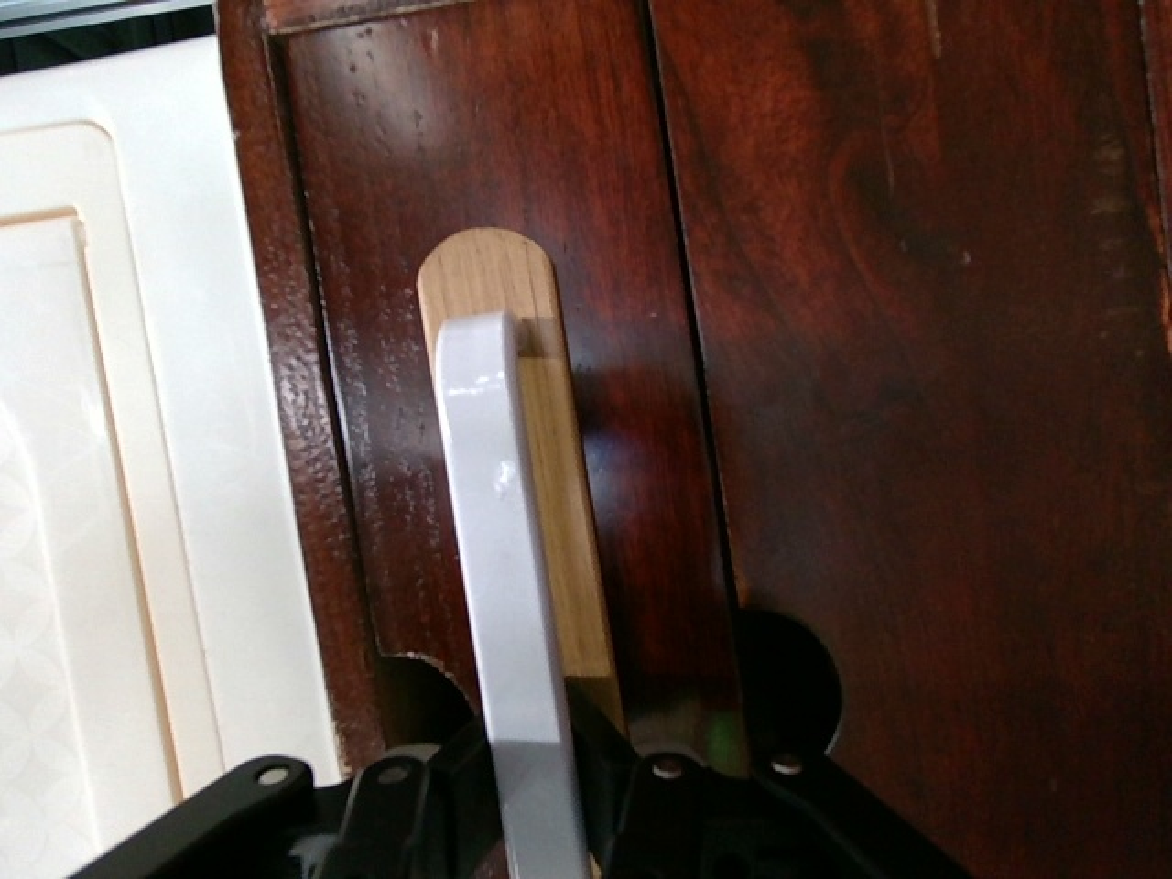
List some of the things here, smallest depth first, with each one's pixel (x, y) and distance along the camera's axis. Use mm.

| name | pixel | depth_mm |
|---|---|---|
| light wooden stick | [471, 271] | 150 |
| white panel | [242, 671] | 166 |
| white panel | [85, 742] | 171 |

